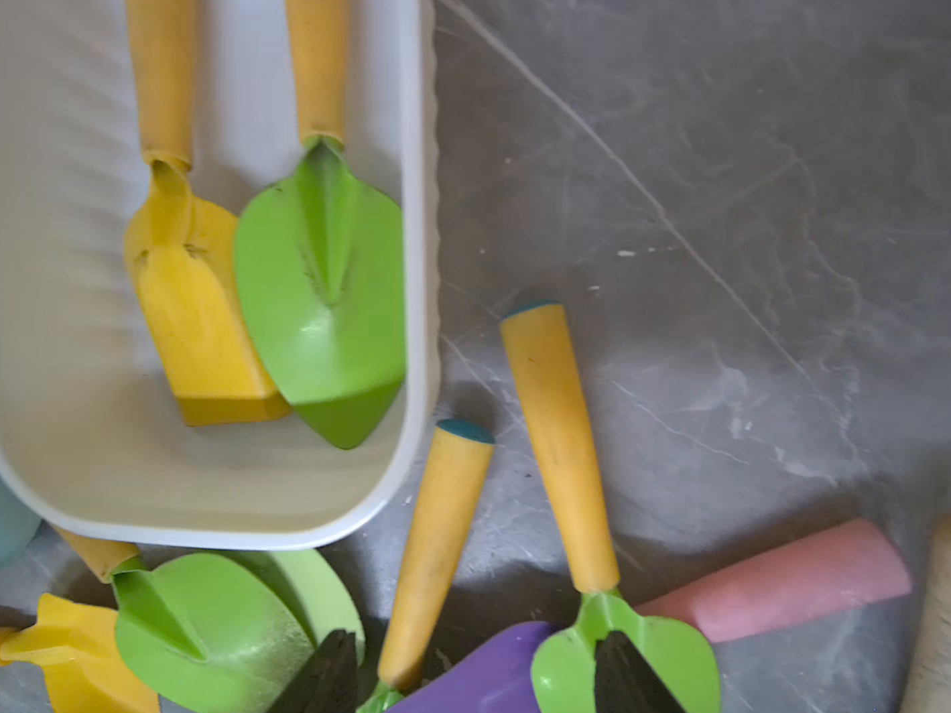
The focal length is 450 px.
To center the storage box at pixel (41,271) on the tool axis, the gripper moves 16 centimetres left and 5 centimetres up.
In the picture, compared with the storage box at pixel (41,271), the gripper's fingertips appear lower.
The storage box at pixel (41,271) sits 20 centimetres from the gripper's fingertips.
